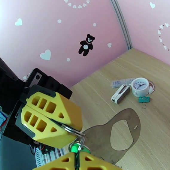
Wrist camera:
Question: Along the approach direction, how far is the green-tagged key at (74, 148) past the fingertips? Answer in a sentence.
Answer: The along-axis distance from the fingertips to the green-tagged key at (74, 148) works out to 11 mm.

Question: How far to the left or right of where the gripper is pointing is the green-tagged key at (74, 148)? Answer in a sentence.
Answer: The lateral move that lines the hand up with the green-tagged key at (74, 148) is 4 mm to the left.

